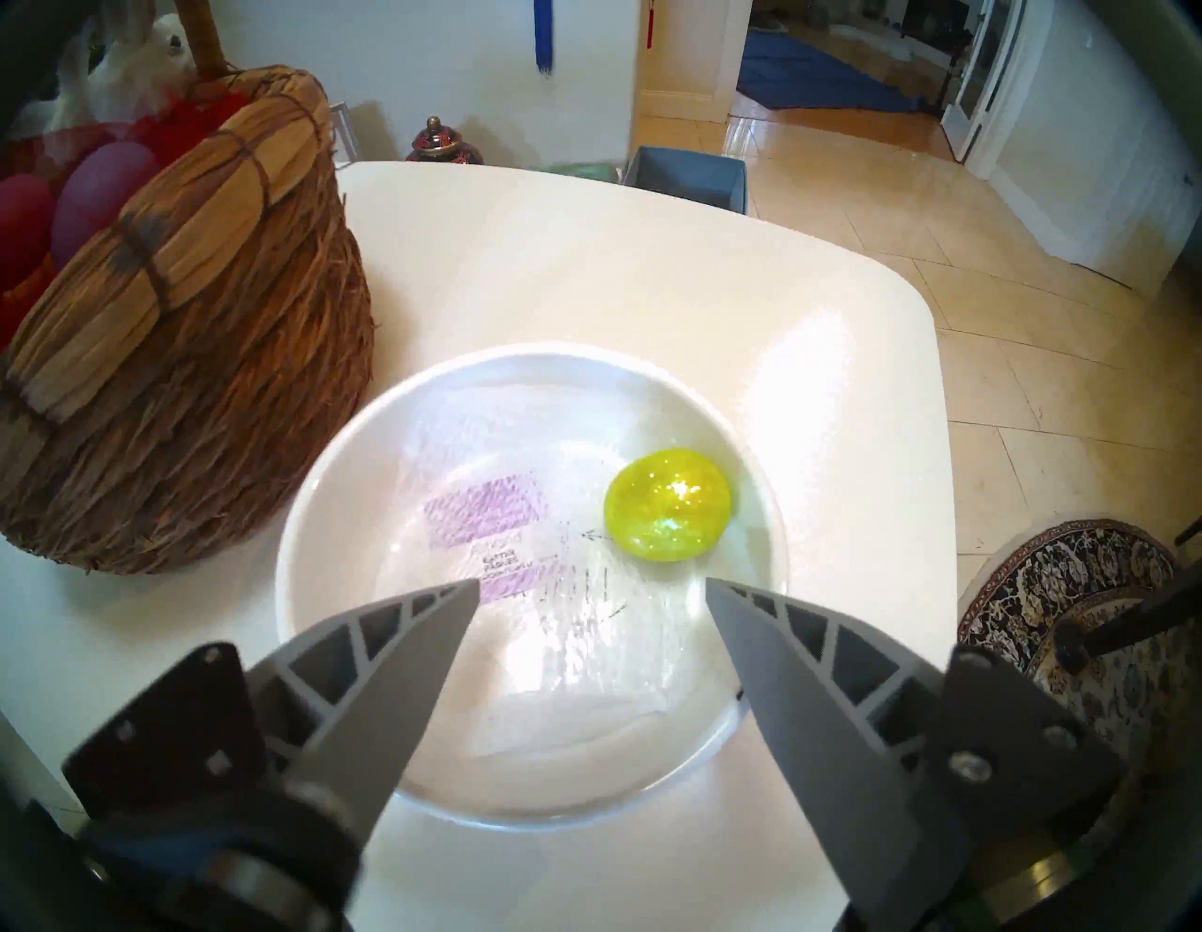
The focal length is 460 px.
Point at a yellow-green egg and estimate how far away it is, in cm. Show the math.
Pixel: (665, 506)
Edge pixels: (604, 505), (733, 505)
Apparent span = 733 - 604 = 129 px
Actual span ≈ 4.0 cm
Distance from the camera = focal length × actual span / apparent span = 460 × 4.0 / 129 = 14.3 cm
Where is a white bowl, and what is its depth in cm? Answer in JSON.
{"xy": [339, 470], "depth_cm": 13.6}
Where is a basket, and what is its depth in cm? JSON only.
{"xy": [195, 366], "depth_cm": 11.1}
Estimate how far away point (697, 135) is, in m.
2.128
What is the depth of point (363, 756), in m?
0.067
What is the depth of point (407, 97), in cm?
109.5
